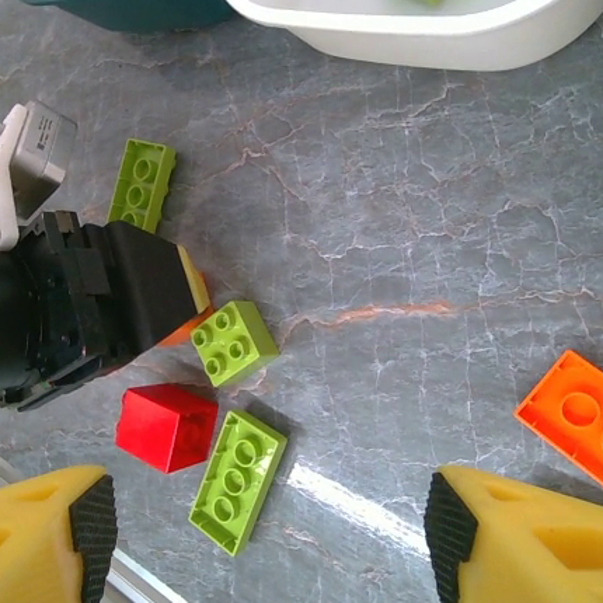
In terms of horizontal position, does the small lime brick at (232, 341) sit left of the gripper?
yes
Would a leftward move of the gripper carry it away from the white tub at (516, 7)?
yes
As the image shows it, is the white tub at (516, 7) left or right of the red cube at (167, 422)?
right
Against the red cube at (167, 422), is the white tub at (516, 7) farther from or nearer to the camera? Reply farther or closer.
closer
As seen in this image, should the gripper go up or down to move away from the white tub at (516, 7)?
down
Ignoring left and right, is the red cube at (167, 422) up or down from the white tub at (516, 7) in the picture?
down
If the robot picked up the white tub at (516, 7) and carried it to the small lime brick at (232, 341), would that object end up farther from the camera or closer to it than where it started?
farther
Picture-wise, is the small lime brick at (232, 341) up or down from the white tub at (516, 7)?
down
